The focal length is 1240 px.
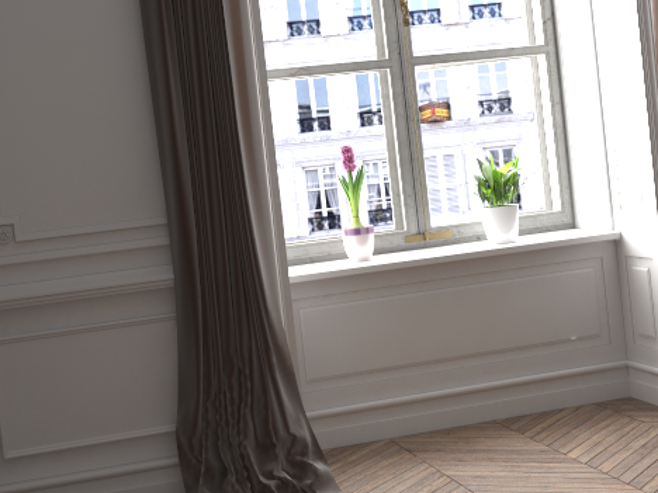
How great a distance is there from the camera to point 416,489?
13.7ft

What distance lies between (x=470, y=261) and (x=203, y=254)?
1247 mm

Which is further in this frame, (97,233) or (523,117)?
(523,117)

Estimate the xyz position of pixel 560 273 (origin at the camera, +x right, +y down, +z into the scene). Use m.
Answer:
(0.95, 0.11, 5.10)

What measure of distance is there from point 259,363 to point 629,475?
1270 mm

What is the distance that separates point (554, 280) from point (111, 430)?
192cm

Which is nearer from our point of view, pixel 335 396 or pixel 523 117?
pixel 335 396

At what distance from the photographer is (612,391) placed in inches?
204

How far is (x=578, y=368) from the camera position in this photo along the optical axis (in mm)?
5126

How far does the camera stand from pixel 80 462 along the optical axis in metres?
4.27

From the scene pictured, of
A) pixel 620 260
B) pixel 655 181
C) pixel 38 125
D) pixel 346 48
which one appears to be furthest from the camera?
pixel 346 48

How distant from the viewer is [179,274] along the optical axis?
4230 millimetres

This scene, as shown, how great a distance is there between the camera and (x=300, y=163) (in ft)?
26.5

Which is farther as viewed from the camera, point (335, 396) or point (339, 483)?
point (335, 396)

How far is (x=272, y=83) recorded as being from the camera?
8008 mm

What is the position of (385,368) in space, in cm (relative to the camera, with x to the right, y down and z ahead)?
(22, 48, 492)

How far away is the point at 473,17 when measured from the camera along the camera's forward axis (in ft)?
26.9

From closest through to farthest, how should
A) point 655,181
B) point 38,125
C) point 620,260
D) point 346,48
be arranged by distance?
point 38,125 < point 655,181 < point 620,260 < point 346,48

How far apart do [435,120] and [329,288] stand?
359 cm

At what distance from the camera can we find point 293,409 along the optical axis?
432 cm

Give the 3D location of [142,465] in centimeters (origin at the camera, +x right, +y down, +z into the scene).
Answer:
(-64, 75, 429)

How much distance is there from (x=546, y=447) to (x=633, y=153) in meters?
1.23

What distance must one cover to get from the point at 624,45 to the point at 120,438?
2445 mm
